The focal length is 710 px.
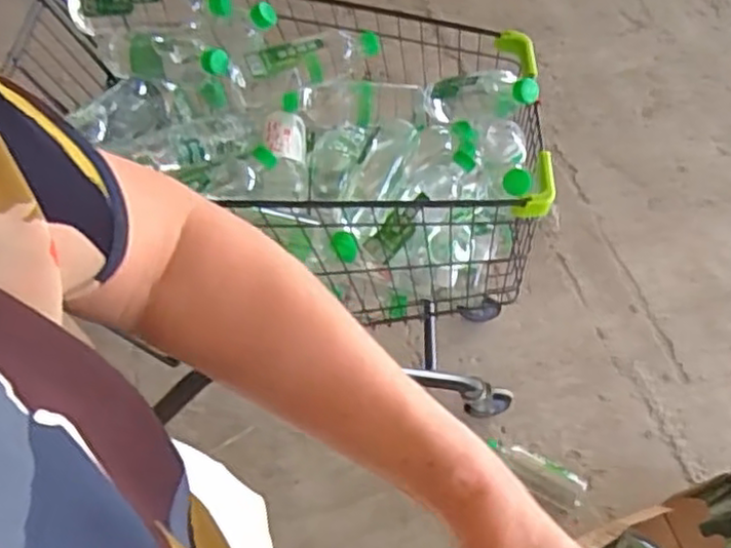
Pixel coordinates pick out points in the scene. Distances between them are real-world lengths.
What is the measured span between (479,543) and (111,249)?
0.739 feet

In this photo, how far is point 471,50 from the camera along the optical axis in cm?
99.2

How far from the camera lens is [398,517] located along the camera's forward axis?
1316 millimetres

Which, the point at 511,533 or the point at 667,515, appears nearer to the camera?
the point at 511,533

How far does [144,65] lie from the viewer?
1002 mm

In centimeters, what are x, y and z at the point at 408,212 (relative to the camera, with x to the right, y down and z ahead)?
(5.9, -7.7, 87.9)

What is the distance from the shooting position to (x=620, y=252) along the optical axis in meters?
1.62

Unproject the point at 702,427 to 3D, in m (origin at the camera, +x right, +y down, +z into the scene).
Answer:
(0.697, 0.314, 1.378)

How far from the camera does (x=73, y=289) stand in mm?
350

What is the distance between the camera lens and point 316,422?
0.39 meters

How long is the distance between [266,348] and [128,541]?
0.417ft

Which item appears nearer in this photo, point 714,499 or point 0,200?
point 0,200

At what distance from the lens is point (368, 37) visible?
3.259ft

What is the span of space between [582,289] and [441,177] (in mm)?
799

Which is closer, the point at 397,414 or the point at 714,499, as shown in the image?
the point at 397,414

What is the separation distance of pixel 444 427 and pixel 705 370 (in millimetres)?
1298

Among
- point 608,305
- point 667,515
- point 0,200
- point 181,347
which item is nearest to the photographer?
point 0,200

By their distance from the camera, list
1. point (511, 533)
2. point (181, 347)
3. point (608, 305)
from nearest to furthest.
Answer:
point (511, 533) → point (181, 347) → point (608, 305)

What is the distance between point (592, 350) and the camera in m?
1.50

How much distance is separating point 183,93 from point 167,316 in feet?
2.34

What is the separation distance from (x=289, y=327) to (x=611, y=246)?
1.42 m

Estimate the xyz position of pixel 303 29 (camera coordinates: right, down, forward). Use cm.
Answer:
(-8.0, -35.1, 102.2)

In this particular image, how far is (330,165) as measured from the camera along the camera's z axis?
0.98m
